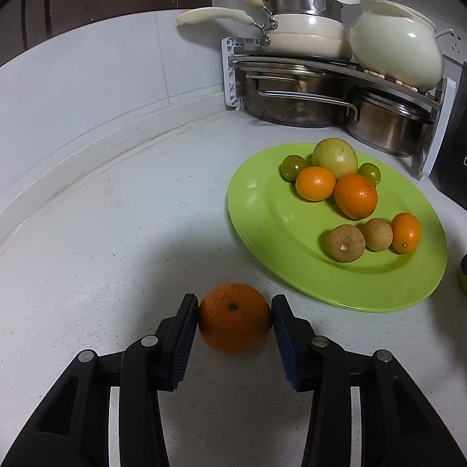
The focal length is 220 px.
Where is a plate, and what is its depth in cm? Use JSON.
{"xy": [308, 272], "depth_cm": 13.6}
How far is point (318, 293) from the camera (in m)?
0.121
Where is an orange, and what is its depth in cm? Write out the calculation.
Position in the image: (233, 317)
Opposite edges: (199, 318), (270, 318)
Span in the image = 270 - 199 = 71 px
Physical span: about 3.5 cm
Distance from the camera = focal length * physical span / span in the image = 220 * 3.5 / 71 = 10.8 cm
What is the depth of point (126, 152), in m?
0.316
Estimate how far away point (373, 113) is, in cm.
25.3
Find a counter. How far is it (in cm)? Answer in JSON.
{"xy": [93, 215], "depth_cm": 21.4}
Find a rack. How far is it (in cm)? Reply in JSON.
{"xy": [310, 63], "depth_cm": 23.4}
